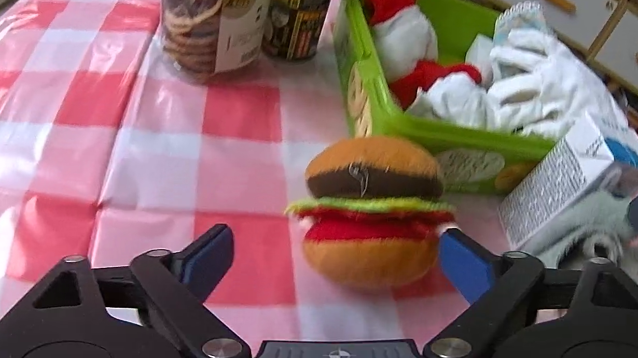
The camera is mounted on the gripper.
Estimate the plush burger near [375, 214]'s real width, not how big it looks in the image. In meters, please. 0.067 metres.
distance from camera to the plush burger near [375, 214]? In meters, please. 0.162 metres.
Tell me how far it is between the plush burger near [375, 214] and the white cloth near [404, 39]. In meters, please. 0.165 metres.
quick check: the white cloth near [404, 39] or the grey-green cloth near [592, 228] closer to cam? The grey-green cloth.
